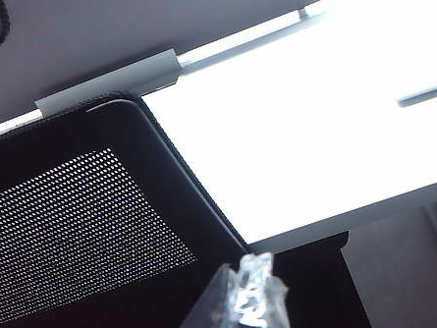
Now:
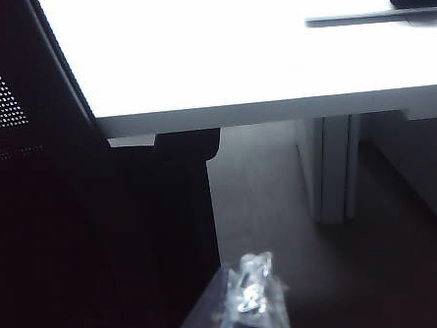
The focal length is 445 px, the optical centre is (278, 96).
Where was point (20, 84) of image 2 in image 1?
[194, 238]
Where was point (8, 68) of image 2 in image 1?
[184, 229]
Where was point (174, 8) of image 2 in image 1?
[278, 115]
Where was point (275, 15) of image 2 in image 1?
[368, 101]
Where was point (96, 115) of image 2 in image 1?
[248, 242]
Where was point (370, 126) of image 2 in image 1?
out of view
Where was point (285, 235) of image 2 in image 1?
[427, 286]
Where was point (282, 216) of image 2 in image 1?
[418, 266]
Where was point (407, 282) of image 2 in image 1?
out of view
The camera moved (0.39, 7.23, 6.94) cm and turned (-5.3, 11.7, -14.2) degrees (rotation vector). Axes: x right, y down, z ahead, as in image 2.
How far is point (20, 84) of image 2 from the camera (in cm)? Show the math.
In image 1: (194, 238)
Lens distortion: small
Without the rotation = (194, 238) rotated by (5.3, -11.7, 14.2) degrees = (69, 165)
Parallax in y = 165 - 84 = 81 px
Pixels from centre = 165 - 96 = 69 px
Depth = (focal length * move down - pixels from centre * move ahead) / parallax = (445 * 7.23 - 69 * 6.94) / 81 = (3217.35 - 478.86) / 81 = 2738.49 / 81 = 33.8 cm
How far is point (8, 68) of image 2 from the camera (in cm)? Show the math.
In image 1: (184, 229)
Lens distortion: small
Without the rotation = (184, 229) rotated by (5.3, -11.7, 14.2) degrees = (60, 154)
Parallax in y = 154 - 68 = 86 px
Pixels from centre = 154 - 96 = 58 px
Depth = (focal length * move down - pixels from centre * move ahead) / parallax = (445 * 7.23 - 58 * 6.94) / 86 = (3217.35 - 402.52) / 86 = 2814.83 / 86 = 32.7 cm
